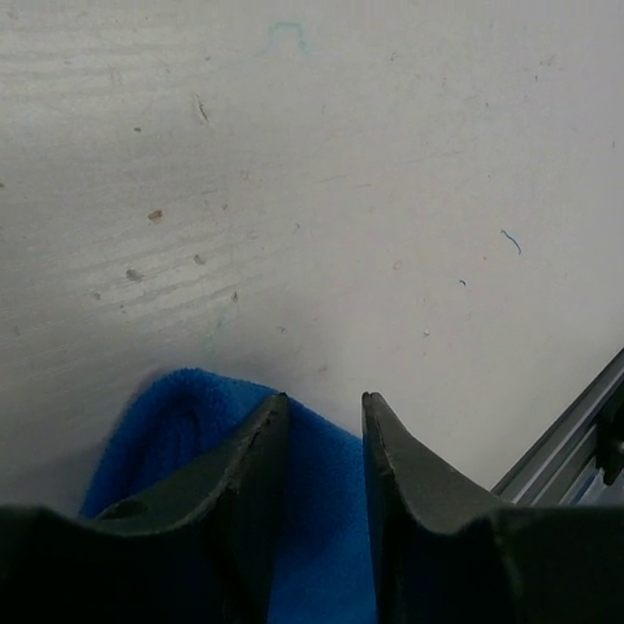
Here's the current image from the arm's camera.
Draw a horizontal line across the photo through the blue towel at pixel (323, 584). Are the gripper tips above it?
yes
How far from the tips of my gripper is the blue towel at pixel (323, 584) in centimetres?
5.1
